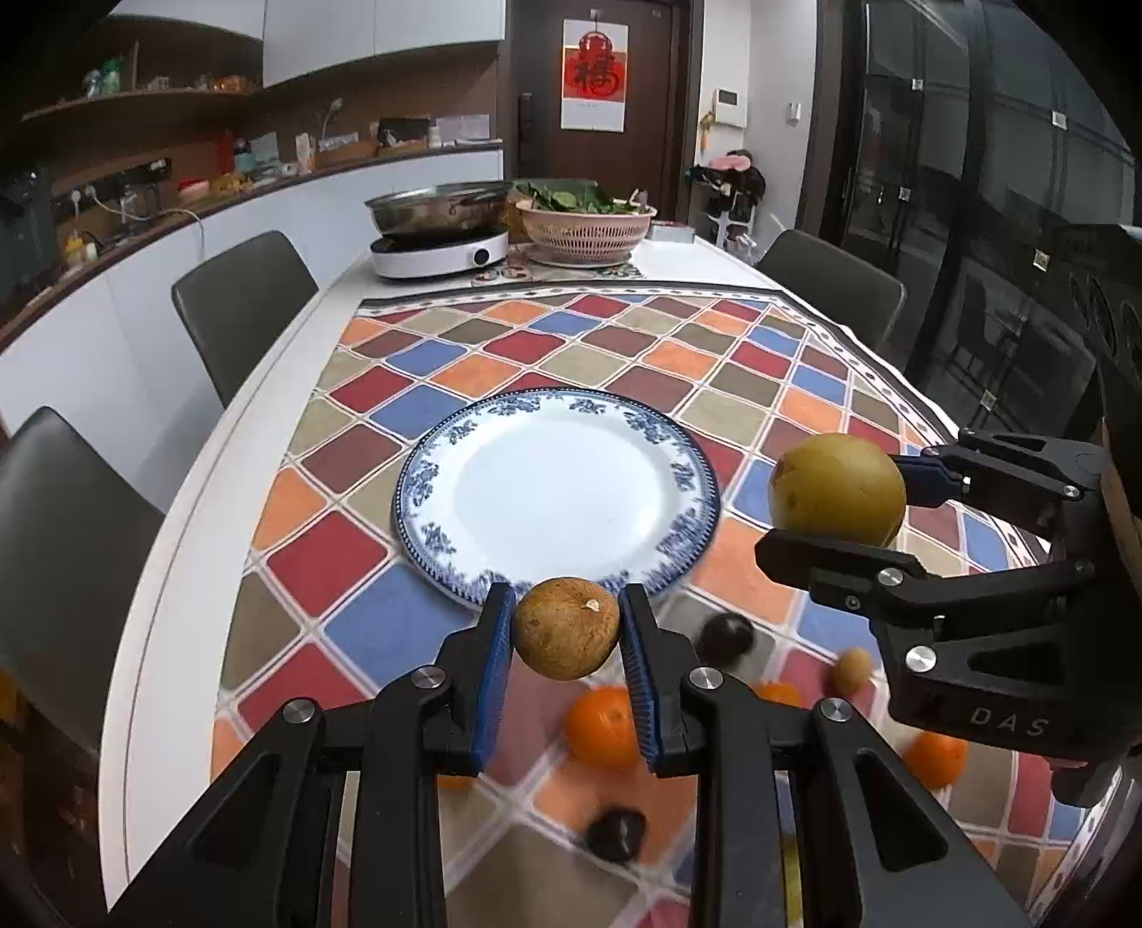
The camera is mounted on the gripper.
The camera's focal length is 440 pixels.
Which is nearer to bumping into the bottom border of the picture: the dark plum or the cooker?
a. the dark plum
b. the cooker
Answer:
a. the dark plum
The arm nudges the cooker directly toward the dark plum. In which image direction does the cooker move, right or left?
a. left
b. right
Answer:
b. right
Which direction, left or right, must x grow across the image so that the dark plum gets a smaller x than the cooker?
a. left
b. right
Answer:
a. left
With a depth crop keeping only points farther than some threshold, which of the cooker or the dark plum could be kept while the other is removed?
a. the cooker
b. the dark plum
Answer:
a. the cooker
